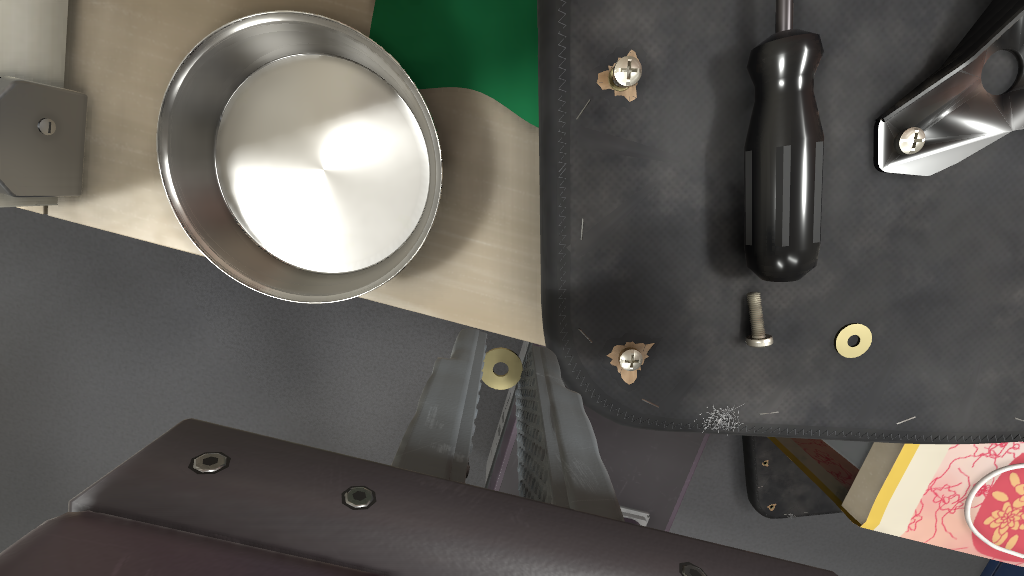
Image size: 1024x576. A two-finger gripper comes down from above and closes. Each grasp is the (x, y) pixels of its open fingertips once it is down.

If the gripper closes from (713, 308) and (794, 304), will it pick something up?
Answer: Yes

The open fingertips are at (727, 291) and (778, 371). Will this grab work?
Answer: No

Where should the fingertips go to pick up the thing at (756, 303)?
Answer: [[728, 318], [784, 322]]

